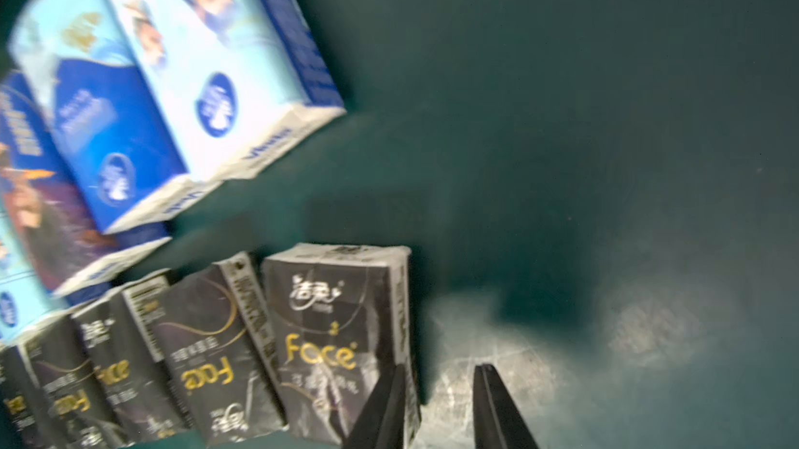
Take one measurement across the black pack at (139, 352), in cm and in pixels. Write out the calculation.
Physical size ≈ 6.3 cm
Edges: (115, 288), (172, 435)
Size in the image = √((172 − 115)² + (435 − 288)²) = 158 px
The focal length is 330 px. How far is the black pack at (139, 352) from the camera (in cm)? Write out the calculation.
Distance from the camera = focal length × physical size ÷ size in the image = 330 × 6.3 ÷ 158 = 13.2 cm
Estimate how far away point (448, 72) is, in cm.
10.5
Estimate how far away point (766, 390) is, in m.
0.092
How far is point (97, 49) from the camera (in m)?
0.111
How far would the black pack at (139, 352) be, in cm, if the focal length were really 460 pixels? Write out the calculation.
Distance from the camera = focal length × physical size ÷ size in the image = 460 × 6.3 ÷ 158 = 18.3 cm
